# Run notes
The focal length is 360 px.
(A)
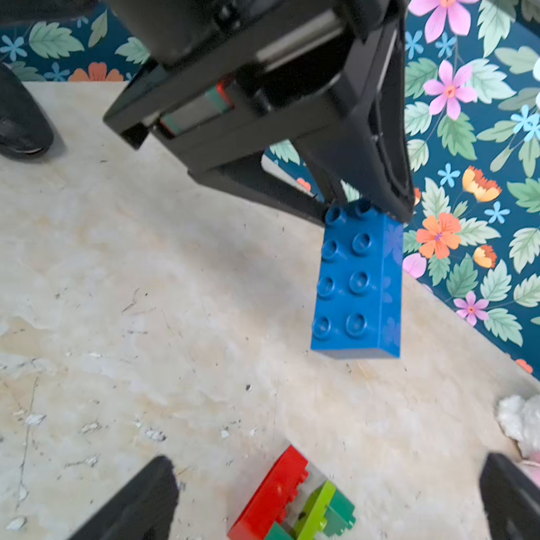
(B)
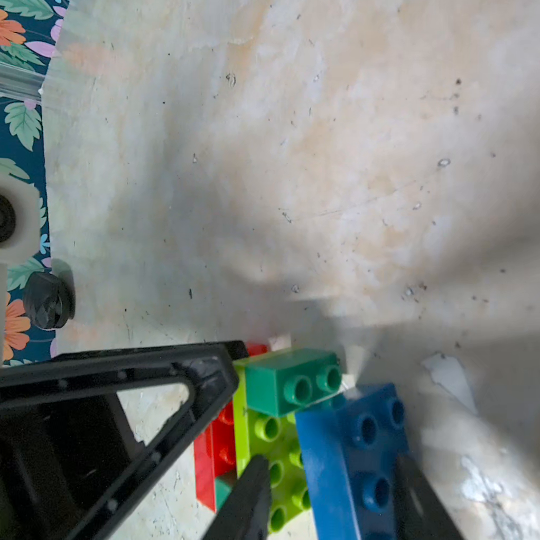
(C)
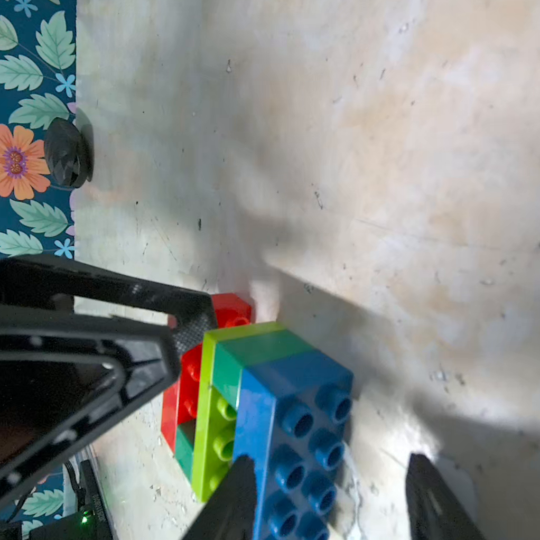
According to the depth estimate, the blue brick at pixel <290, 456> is 106 mm from the camera.
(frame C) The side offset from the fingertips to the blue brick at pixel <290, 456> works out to 9 mm left.
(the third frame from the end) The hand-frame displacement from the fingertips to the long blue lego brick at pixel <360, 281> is 15 mm right, 21 mm up and 64 mm forward.
